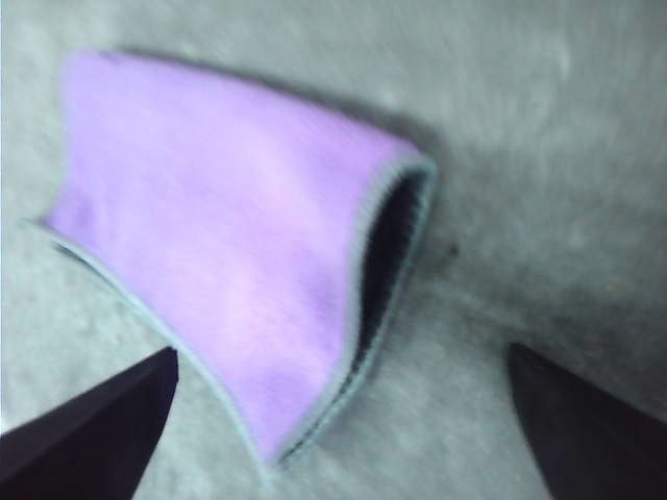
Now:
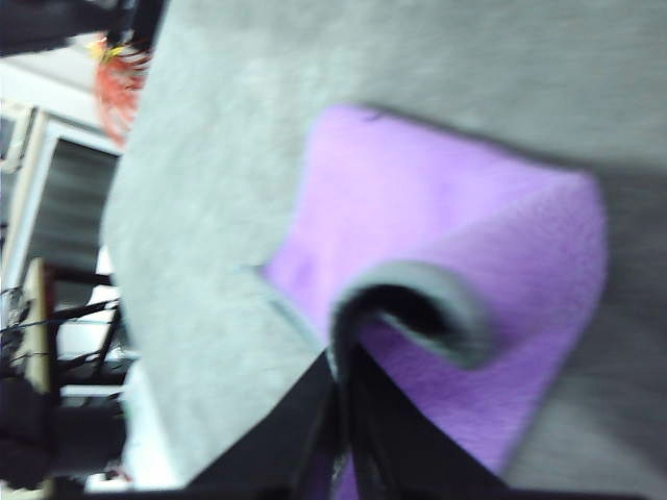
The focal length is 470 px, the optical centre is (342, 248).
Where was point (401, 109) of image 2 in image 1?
[143, 48]
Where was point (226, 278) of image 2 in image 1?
[31, 245]
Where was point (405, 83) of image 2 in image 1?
[143, 24]
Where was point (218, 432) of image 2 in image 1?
[46, 388]
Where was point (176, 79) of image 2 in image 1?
out of view
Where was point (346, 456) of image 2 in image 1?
on the gripper
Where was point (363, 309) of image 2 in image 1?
moved
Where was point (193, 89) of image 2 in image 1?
out of view
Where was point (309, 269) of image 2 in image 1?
[89, 209]
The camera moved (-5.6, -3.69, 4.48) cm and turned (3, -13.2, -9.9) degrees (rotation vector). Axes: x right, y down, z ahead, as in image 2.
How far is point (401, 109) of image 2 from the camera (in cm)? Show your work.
Same point in image 1: (143, 48)
Lens distortion: small
Corrected for the turn = (143, 48) rotated by (-3, 13.2, 9.9) degrees = (295, 67)
Parallax in x = 295 - 401 = -106 px
Pixels from centre = 295 - 342 = -47 px
Depth = (focal length * move right - pixels from centre * move ahead) / parallax = (470 * (-5.6) - (-47) * 4.48) / (-106) = (-2632 - (-210.56)) / (-106) = -2421.44 / (-106) = 22.8 cm
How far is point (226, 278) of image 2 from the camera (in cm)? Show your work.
Same point in image 1: (31, 245)
Lens distortion: small
Corrected for the turn = (31, 245) rotated by (-3, 13.2, 9.9) degrees = (171, 230)
Parallax in x = 171 - 226 = -55 px
Pixels from centre = 171 - 342 = -171 px
Depth = (focal length * move right - pixels from centre * move ahead) / parallax = (470 * (-5.6) - (-171) * 4.48) / (-55) = (-2632 - (-766.08)) / (-55) = -1865.92 / (-55) = 33.9 cm
